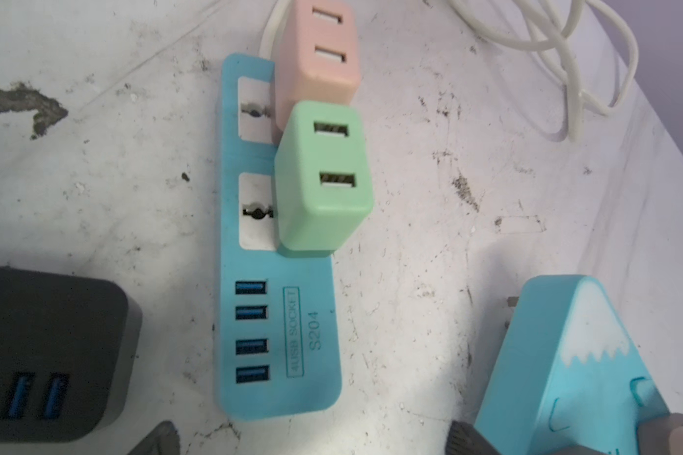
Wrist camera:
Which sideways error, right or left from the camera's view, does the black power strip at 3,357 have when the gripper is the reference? left
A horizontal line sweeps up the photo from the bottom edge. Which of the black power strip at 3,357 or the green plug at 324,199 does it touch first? the black power strip
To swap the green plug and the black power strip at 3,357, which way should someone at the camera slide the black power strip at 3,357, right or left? right
